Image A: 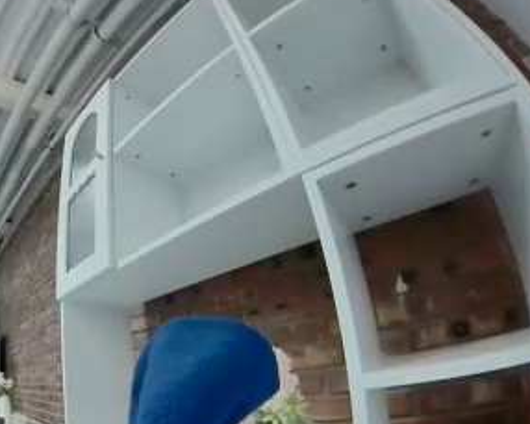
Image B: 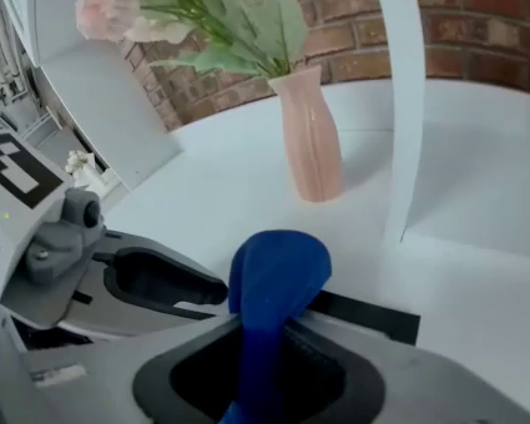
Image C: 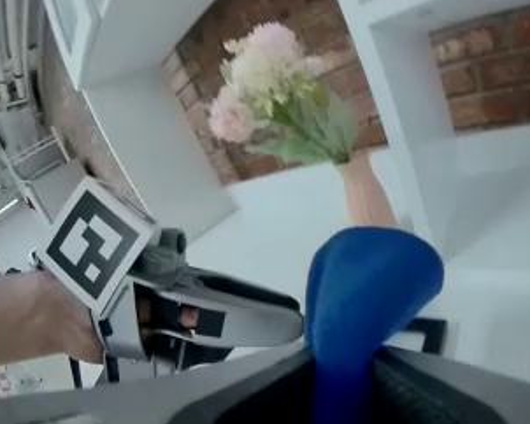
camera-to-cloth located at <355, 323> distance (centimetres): 9.1
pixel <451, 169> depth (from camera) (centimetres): 29.8
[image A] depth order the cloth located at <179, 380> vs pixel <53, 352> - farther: pixel <53, 352>
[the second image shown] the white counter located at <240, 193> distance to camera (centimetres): 27.8
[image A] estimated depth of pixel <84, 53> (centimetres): 119.4
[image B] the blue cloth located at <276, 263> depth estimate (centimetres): 10.6
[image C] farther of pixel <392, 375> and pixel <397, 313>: pixel <397, 313>
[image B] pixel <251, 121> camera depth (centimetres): 41.2
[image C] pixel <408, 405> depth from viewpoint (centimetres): 6.3
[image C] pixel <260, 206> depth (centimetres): 79.3
